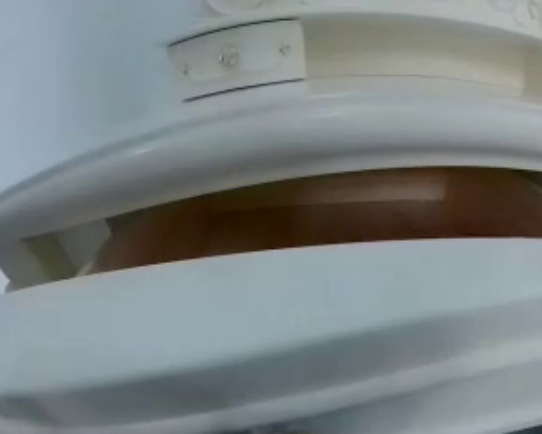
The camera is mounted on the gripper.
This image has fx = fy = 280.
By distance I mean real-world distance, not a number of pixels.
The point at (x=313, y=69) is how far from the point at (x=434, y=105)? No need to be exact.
Just about 0.32m.
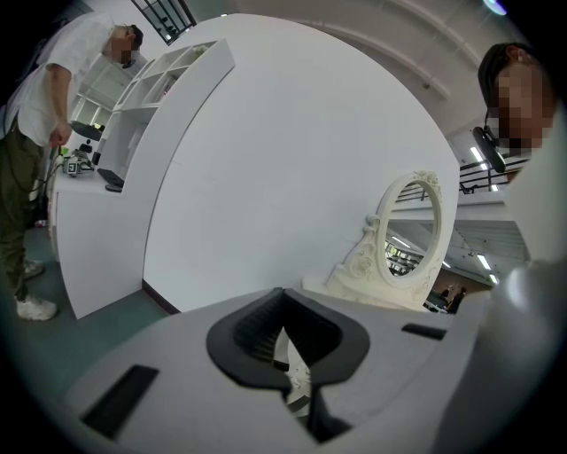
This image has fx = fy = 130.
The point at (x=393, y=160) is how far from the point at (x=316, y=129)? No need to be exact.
Just about 0.48m.
